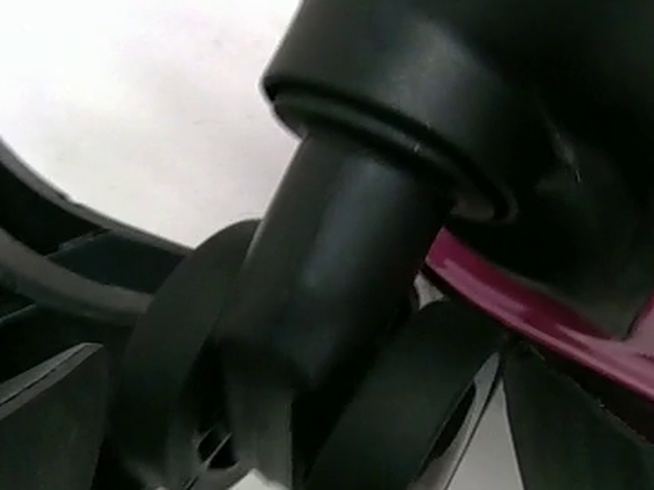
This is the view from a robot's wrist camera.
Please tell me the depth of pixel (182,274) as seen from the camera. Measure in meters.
0.121 meters, roughly.
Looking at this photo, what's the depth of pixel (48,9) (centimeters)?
About 43.4 centimeters.
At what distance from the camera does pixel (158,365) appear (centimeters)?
Somewhere near 11.3 centimeters.
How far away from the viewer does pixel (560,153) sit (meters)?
0.102 meters from the camera.
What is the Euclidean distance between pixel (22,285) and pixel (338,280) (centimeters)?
Approximately 9.7 centimeters.
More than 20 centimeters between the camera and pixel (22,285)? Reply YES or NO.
NO.
